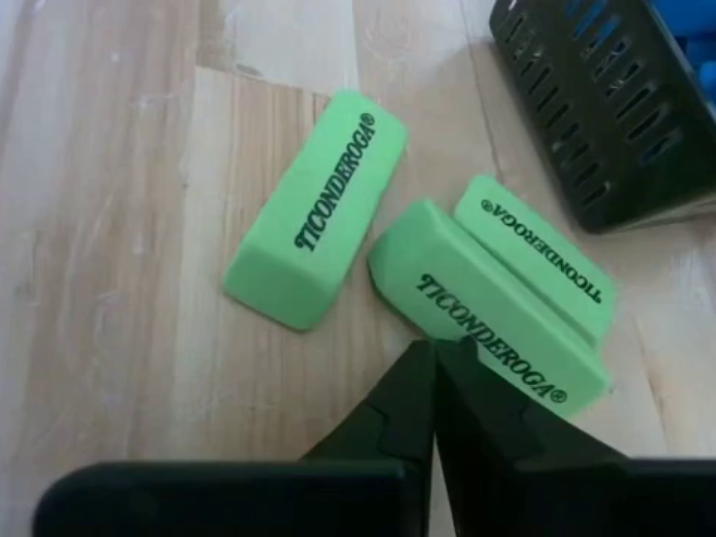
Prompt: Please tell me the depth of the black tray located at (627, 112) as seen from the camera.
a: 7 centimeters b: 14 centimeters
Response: b

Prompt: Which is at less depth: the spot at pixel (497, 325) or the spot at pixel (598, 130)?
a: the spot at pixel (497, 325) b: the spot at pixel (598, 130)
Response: a

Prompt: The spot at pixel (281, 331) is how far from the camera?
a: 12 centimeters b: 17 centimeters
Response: a

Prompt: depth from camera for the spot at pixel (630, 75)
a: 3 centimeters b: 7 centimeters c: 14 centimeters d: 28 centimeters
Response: c

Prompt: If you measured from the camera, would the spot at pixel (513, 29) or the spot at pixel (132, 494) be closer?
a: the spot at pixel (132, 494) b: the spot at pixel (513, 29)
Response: a

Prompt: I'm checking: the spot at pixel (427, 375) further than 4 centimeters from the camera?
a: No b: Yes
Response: b

